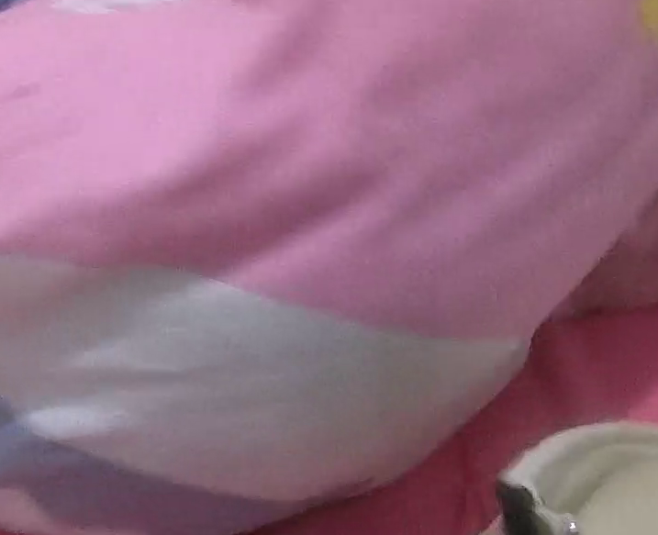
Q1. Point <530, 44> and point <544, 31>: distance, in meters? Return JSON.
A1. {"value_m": 0.005}

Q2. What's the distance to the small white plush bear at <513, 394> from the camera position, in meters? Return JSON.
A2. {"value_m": null}

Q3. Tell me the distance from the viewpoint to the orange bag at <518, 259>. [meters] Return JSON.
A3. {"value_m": null}

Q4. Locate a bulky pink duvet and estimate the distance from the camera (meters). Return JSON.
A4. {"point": [331, 116], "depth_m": 0.156}

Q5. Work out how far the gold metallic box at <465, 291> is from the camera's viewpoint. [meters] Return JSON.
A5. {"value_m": null}

